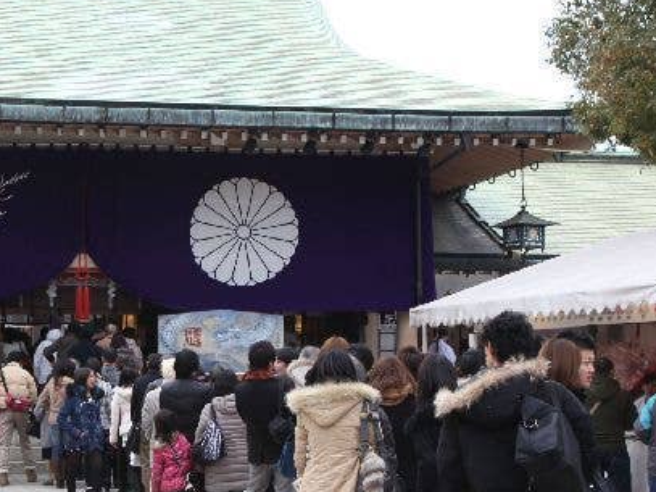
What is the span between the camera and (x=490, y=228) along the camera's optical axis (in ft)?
65.8

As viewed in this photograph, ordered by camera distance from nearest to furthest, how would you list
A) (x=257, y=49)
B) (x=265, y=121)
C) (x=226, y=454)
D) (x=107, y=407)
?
(x=226, y=454), (x=107, y=407), (x=265, y=121), (x=257, y=49)

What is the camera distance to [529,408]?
5104 millimetres

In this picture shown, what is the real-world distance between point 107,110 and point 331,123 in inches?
105

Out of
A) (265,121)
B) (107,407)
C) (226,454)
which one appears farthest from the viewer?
(265,121)

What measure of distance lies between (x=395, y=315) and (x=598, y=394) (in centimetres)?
807

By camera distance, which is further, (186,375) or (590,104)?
(590,104)

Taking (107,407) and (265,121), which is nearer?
(107,407)

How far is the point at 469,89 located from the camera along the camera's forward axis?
1789 cm

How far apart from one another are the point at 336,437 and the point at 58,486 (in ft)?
28.3

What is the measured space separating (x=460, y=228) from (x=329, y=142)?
352 cm

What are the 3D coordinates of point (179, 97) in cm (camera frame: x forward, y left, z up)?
(1654, 180, 180)

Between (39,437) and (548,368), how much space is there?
35.3 feet

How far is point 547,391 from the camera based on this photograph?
5.37 meters

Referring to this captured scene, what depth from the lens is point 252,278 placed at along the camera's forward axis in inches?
691

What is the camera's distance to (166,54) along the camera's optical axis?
18515 mm

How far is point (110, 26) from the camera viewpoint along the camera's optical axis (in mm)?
19590

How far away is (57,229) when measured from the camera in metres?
16.8

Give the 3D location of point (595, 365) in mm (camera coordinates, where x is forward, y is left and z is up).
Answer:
(10821, -2042, -925)

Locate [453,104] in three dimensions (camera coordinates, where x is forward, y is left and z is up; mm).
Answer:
(17107, -1511, 1725)

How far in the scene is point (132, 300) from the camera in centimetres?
1873

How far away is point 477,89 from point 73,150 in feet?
17.1
